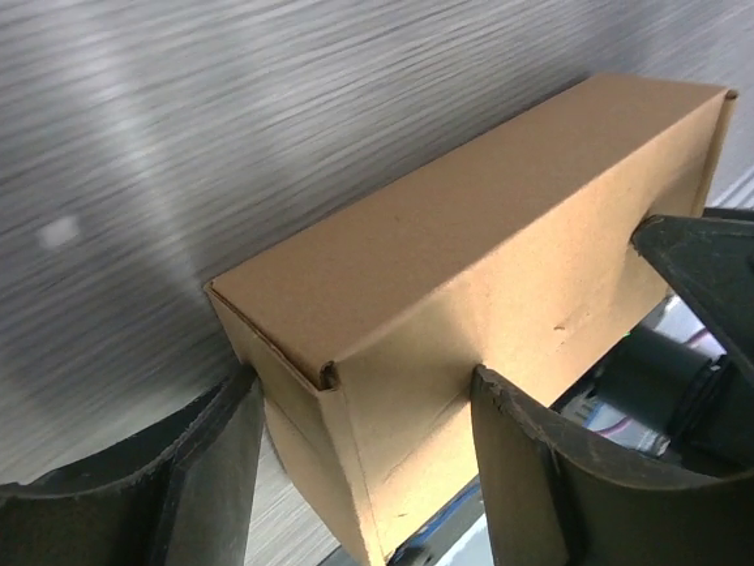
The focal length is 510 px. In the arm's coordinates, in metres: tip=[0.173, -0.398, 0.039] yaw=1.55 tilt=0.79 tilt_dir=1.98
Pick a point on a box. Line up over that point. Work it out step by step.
Box: pixel (492, 257)
Spot straight below the gripper: (368, 378)
Gap right in the picture ~ 0.021 m
Gap up in the picture ~ 0.040 m
Picture right, in the arm's axes = (cos(yaw), sin(yaw)) = (cos(1.55), sin(1.55)) = (0.021, 1.000)
Picture up, in the arm's axes = (-sin(yaw), cos(yaw)) = (-1.000, 0.021)
Move = gap right * picture right + gap up * picture up = 0.021 * (0.021, 1.000) + 0.040 * (-1.000, 0.021) = (-0.040, 0.022) m
Target = tip + move = (0.173, -0.398) + (-0.040, 0.022) = (0.133, -0.376) m
Distance to move = sqrt((-0.040)**2 + 0.022**2) = 0.046 m
Lined up already (within 0.02 m)? 0.046 >= 0.02, so no
